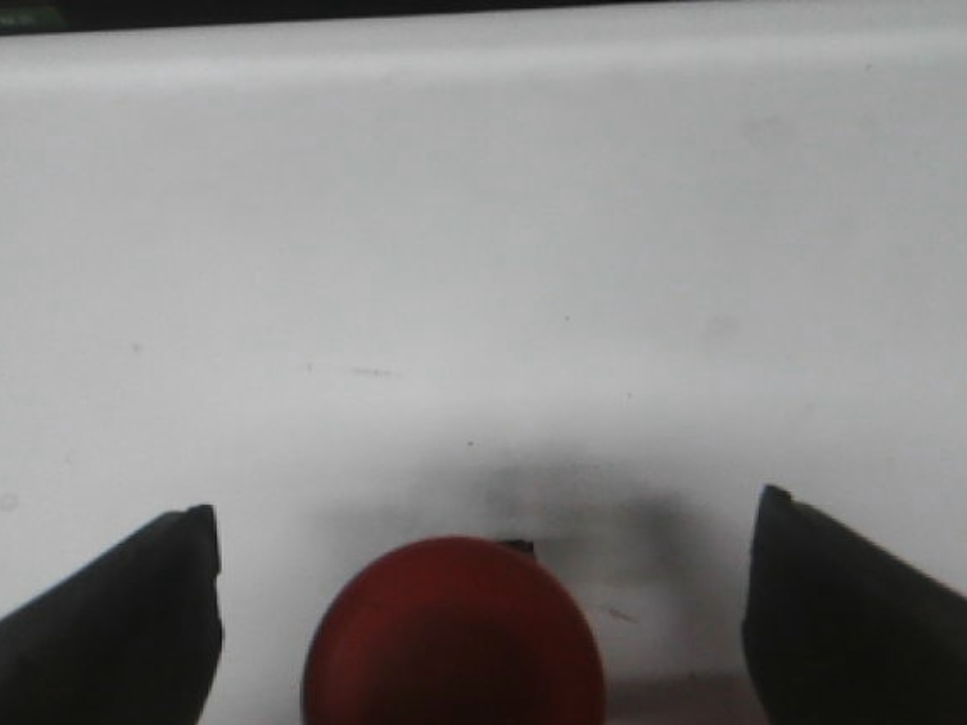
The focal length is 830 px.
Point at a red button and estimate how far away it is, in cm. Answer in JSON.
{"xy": [454, 681], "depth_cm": 9.2}
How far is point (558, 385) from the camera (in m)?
0.177
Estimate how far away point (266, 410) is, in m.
0.175
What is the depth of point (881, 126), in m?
0.191
